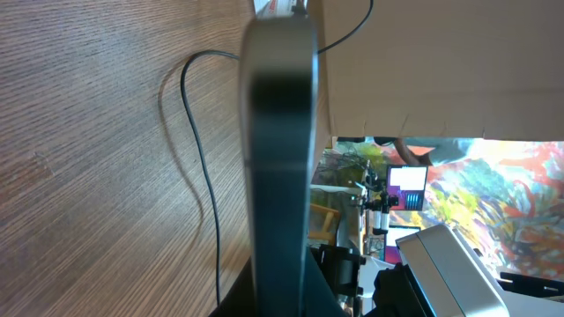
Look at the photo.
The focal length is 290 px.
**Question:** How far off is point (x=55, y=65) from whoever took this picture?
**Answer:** 7.1 in.

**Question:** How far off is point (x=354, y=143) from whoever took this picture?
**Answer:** 93.1 in.

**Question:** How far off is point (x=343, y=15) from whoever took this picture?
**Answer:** 29.3 in.

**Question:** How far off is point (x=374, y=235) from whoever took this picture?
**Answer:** 84.4 in.

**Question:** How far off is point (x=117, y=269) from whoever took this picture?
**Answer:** 9.1 in.

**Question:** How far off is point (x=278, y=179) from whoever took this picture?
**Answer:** 1.9 in.

